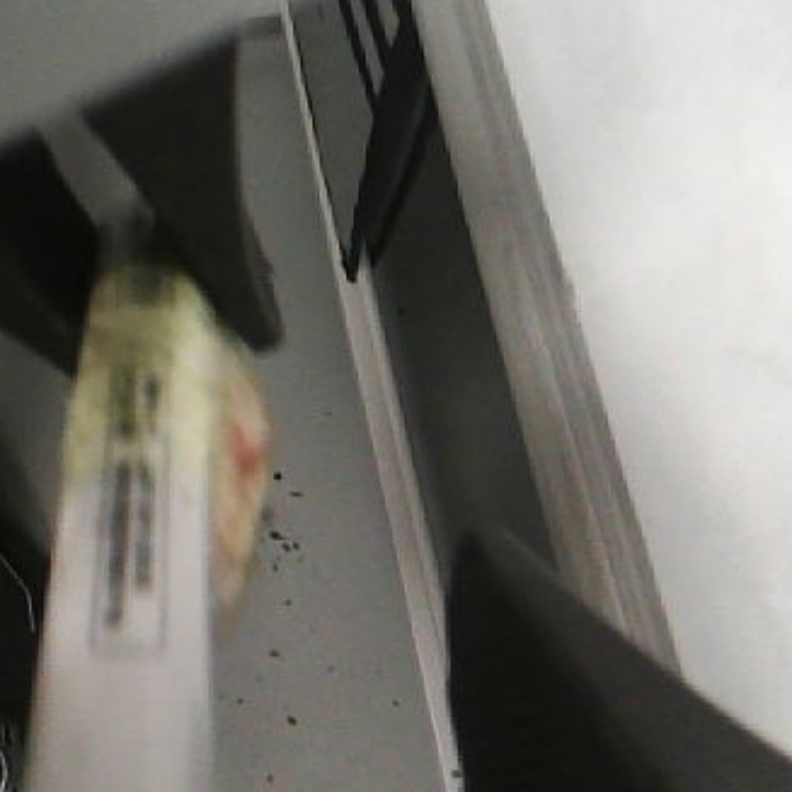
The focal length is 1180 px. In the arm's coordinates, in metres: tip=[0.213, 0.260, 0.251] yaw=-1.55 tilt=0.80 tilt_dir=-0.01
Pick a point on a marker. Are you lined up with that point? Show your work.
Marker: at (132, 667)
Spot straight below the gripper: (232, 623)
Offset right in the picture ≈ -0.009 m
Offset up in the picture ≈ -0.006 m
Picture right, in the arm's axes = (cos(yaw), sin(yaw)) = (cos(-1.55), sin(-1.55)) = (0.021, -1.000)
Picture up, in the arm's axes = (-sin(yaw), cos(yaw)) = (1.000, 0.021)
Move = offset right * picture right + offset up * picture up = -0.009 * (0.021, -1.000) + (-0.006) * (1.000, 0.021) = (-0.006, 0.009) m
Goal = tip + move = (0.213, 0.260) + (-0.006, 0.009) = (0.207, 0.269) m
Length of the move = sqrt((-0.006)^2 + 0.009^2) = 0.011 m
Lined up (within 0.02 m)? 0.011 < 0.02, so yes
